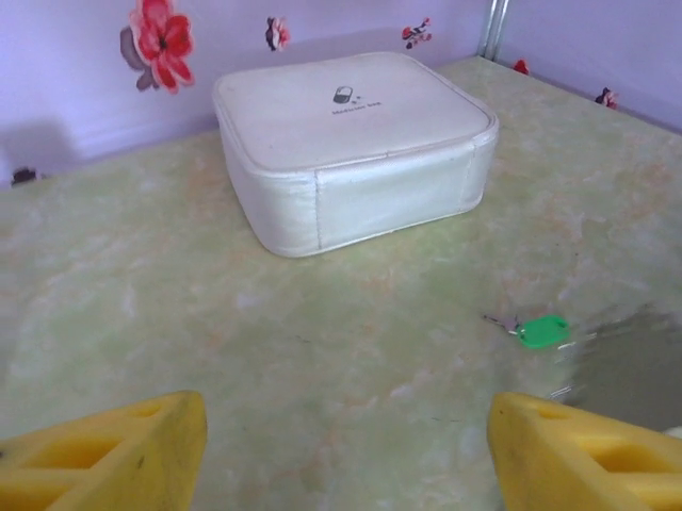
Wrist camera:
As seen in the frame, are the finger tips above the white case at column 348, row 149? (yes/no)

No

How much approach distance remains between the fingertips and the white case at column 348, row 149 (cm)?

Around 29.2 centimetres

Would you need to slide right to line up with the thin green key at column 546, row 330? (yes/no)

Yes

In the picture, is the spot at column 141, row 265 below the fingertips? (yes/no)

No

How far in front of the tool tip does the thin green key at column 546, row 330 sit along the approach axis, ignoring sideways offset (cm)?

Around 19.6 centimetres

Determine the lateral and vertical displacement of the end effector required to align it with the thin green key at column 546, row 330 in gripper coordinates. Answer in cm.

Right 15.9 centimetres; down 14.3 centimetres

